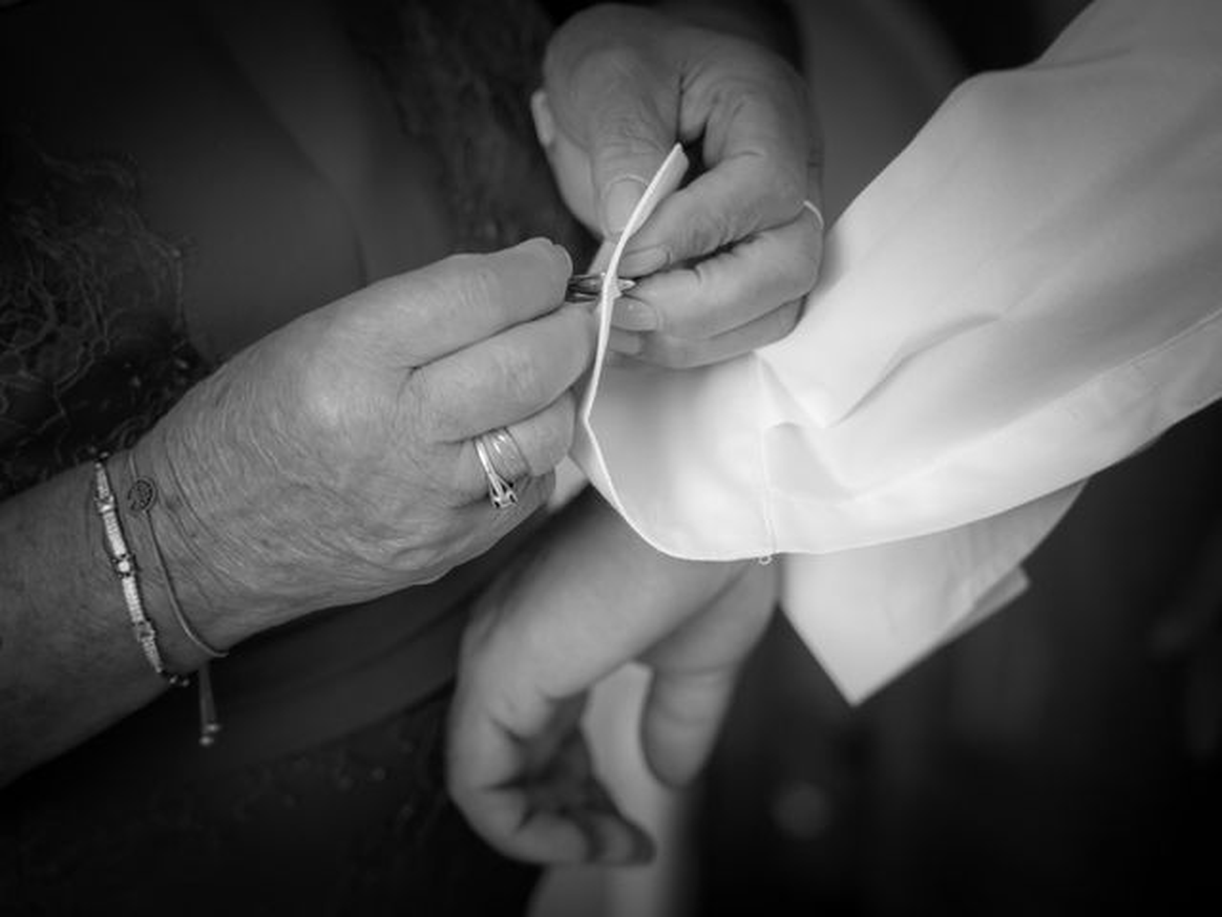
distance from the second silver ring at (501,465) to the silver ring on finger at (495,476): 0.3 centimetres.
